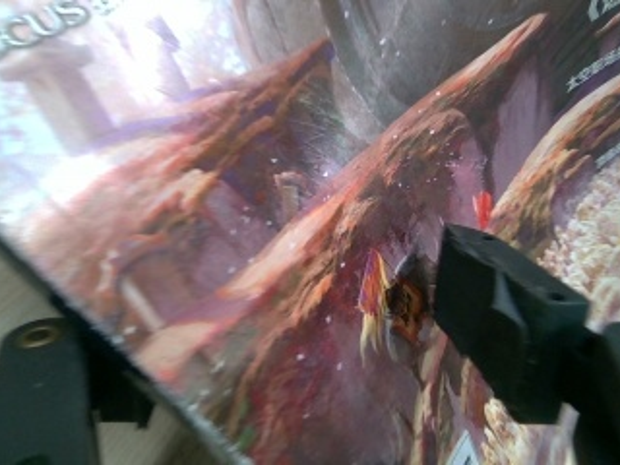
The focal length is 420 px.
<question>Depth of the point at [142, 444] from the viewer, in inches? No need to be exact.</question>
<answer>4 inches.</answer>
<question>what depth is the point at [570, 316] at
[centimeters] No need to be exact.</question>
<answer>7 centimeters.</answer>
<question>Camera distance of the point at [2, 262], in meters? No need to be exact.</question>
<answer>0.11 meters.</answer>
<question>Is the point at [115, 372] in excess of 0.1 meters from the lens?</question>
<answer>No.</answer>
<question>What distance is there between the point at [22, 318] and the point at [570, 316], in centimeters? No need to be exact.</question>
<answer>12 centimeters.</answer>
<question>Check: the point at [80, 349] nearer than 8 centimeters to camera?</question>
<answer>Yes.</answer>
